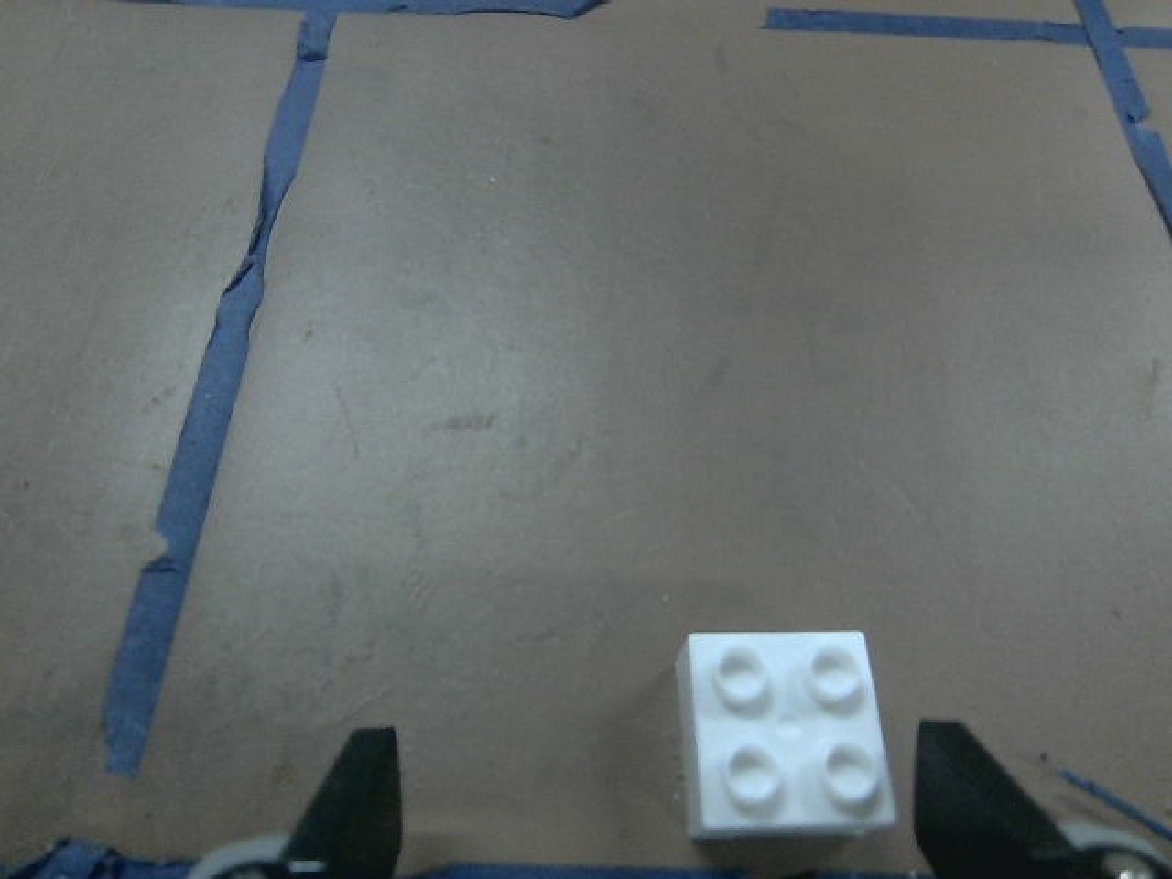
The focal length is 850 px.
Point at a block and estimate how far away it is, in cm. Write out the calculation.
Position in the image: (779, 709)
Edges: (782, 633), (788, 833)
Size in pixels = √((788 - 782)² + (833 - 633)²) = 200 px
Actual size ≈ 3.2 cm
Distance = focal length · actual size / size in pixels = 850 · 3.2 / 200 = 13.6 cm
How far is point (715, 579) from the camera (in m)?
0.18
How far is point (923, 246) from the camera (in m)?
0.22
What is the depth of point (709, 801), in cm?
13.8
